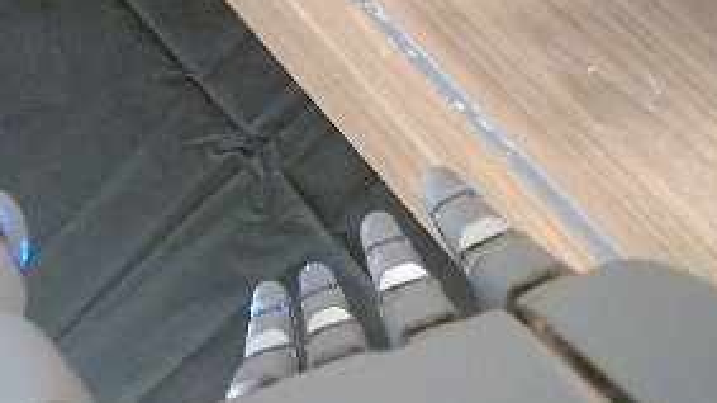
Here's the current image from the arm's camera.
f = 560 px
the surface at (29, 219) ↔ the surface at (155, 6) distance - 26.4 cm
the surface at (117, 391) observed depth - 52.0 cm
3D dist the surface at (634, 143) to the surface at (107, 155) - 51.3 cm
camera range to the surface at (611, 234) - 28.1 cm
depth order the surface at (29, 219) vs the surface at (634, 143) - farther - the surface at (29, 219)
